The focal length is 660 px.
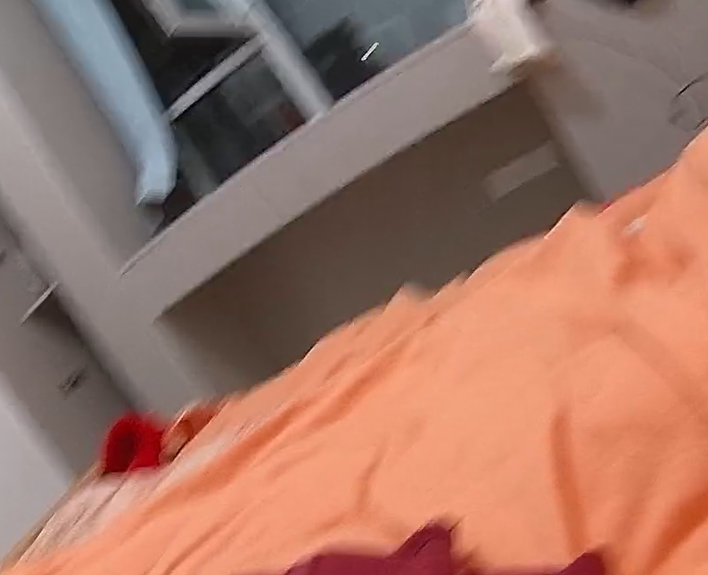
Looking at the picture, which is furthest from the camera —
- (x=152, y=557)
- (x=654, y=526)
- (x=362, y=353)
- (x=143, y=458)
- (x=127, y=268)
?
(x=127, y=268)

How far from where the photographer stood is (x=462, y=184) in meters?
2.351

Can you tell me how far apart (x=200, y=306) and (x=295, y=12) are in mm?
1297

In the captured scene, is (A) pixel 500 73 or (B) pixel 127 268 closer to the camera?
(A) pixel 500 73

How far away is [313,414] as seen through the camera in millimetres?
659

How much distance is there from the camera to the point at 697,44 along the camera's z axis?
1.521 meters

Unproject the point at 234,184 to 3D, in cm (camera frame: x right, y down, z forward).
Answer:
(-36.5, -32.6, 200.2)

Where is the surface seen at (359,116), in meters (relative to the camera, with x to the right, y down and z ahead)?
(0.012, -0.491, 1.843)

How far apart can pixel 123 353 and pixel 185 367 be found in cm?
25.4

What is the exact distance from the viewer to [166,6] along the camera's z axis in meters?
2.043

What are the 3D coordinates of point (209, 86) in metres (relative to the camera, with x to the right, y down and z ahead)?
(-0.595, -0.856, 2.638)

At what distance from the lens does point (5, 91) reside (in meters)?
2.121

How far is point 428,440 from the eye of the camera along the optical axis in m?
0.454

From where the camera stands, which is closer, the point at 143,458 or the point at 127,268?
the point at 143,458

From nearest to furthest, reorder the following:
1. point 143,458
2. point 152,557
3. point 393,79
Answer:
point 152,557, point 143,458, point 393,79

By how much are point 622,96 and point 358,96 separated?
0.719m

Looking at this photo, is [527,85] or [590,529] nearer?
[590,529]

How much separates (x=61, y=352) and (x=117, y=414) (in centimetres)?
35.1

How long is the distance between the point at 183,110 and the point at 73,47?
56.8cm

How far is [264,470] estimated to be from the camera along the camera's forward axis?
0.592 metres

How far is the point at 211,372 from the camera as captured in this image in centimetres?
231.7

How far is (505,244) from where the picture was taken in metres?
2.366

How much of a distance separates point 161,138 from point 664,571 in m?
2.406
